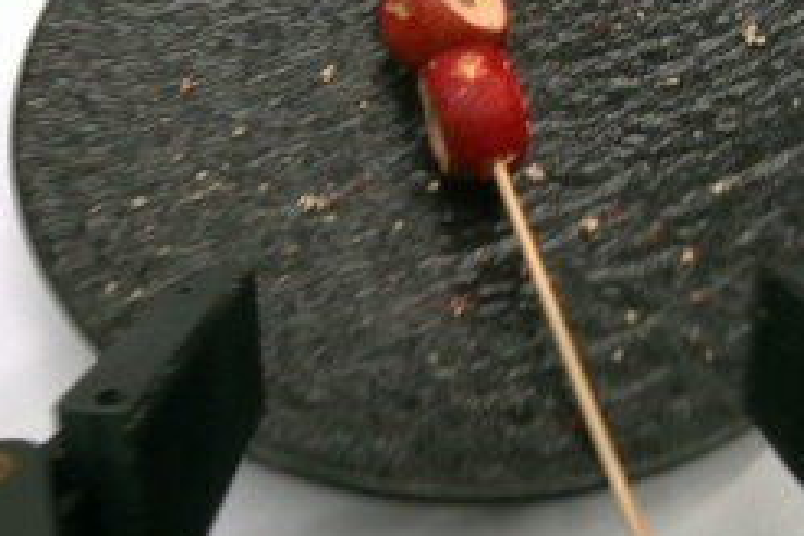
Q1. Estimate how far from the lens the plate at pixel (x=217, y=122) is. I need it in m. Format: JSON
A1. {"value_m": 0.170}

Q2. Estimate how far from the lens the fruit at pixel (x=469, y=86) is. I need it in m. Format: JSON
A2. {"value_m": 0.153}

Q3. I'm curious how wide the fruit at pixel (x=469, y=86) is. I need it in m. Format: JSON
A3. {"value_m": 0.022}

